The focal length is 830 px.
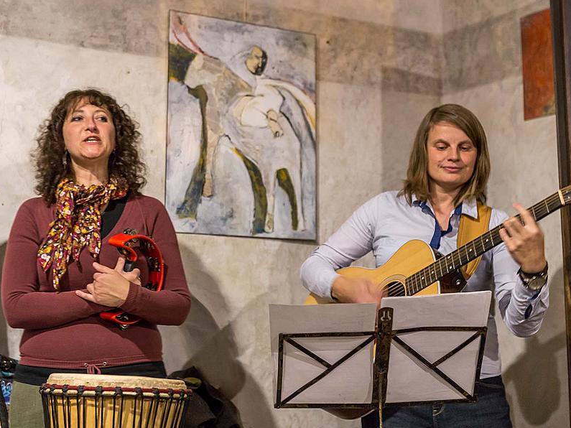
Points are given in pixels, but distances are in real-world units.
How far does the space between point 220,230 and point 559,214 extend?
5.25 ft

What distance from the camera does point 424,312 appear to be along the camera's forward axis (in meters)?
2.33

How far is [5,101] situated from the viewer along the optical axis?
11.8 ft

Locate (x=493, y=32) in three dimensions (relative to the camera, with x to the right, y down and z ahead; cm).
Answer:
(110, -96, 440)

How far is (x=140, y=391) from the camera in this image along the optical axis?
252 centimetres

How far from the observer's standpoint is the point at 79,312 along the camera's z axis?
2796 millimetres

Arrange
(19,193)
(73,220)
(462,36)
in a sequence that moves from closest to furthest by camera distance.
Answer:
(73,220) < (19,193) < (462,36)

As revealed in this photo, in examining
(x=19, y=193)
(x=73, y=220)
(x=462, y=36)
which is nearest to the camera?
(x=73, y=220)

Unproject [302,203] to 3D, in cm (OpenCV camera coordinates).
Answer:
(9, -5, 419)

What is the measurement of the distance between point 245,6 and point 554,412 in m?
2.46

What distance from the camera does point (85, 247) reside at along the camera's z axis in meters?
2.93

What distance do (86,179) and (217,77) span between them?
114cm

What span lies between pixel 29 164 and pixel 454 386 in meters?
2.14

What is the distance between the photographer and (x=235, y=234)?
4.01 meters

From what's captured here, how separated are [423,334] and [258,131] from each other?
6.52ft

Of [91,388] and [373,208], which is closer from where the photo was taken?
[91,388]

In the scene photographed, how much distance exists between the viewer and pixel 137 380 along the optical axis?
2523 mm

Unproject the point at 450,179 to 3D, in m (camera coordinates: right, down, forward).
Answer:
(0.59, -0.12, 2.97)

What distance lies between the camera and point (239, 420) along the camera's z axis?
3.89 m

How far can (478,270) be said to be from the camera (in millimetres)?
2854

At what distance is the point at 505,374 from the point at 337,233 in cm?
143

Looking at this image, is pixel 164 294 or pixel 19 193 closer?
pixel 164 294

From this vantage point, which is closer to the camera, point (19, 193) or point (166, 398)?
point (166, 398)
